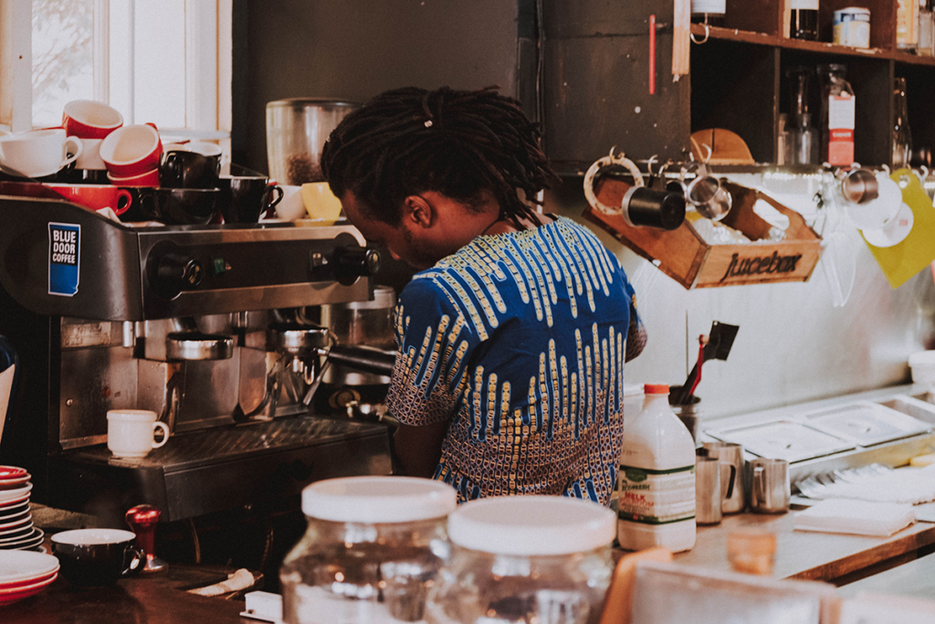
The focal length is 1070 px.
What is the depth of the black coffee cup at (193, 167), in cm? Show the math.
Endpoints: (158, 169), (219, 170)
True size ≈ 11.5 cm
Apparent size = sqrt((219 - 158)^2 + (170 - 169)^2) = 61 px
Depth = focal length * true size / apparent size = 1070 * 11.5 / 61 = 201.7 cm
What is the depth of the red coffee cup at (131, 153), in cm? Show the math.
Endpoints: (99, 151), (162, 151)
True size ≈ 12.0 cm
Apparent size = 162 - 99 = 63 px
Depth = focal length * true size / apparent size = 1070 * 12.0 / 63 = 203.8 cm
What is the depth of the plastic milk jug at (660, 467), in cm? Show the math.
Endpoints: (656, 384), (656, 546)
True size ≈ 32.7 cm
Apparent size = 546 - 384 = 162 px
Depth = focal length * true size / apparent size = 1070 * 32.7 / 162 = 216.0 cm
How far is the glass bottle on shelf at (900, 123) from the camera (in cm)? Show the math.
Endpoints: (903, 77), (901, 167)
True size ≈ 28.2 cm
Apparent size = sqrt((903 - 901)^2 + (167 - 77)^2) = 90 px
Depth = focal length * true size / apparent size = 1070 * 28.2 / 90 = 335.3 cm
